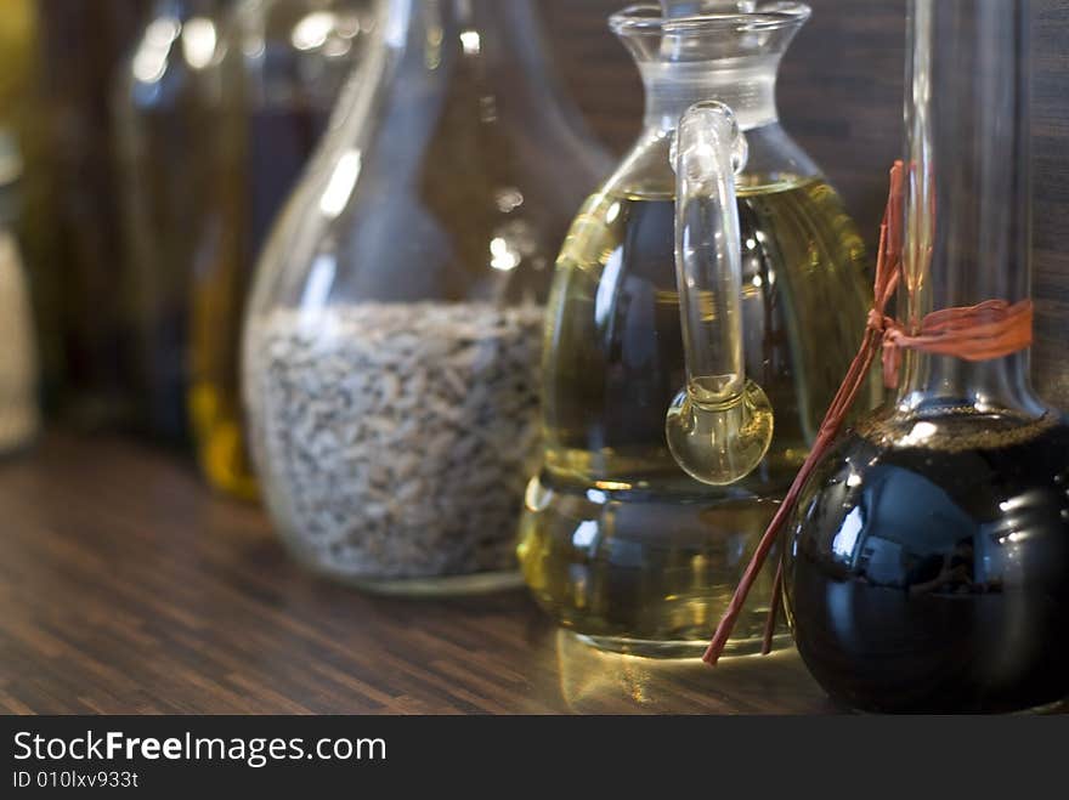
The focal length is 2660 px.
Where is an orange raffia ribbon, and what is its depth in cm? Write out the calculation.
Location: (884, 340)
Edges: (702, 657), (935, 311)
Size in pixels = √((935 − 702)² + (657 − 311)²) = 417 px
Actual size ≈ 8.9 cm
Depth = focal length × actual size ÷ size in pixels = 2660 × 8.9 ÷ 417 = 56.8 cm
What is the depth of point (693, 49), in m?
0.591
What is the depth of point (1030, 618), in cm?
53.8
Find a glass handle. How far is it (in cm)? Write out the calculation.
Location: (713, 306)
Edges: (706, 102), (720, 484)
Size in pixels = √((720 − 706)² + (484 − 102)²) = 382 px
Actual size ≈ 8.2 cm
Depth = focal length × actual size ÷ size in pixels = 2660 × 8.2 ÷ 382 = 57.1 cm
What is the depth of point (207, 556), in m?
0.732
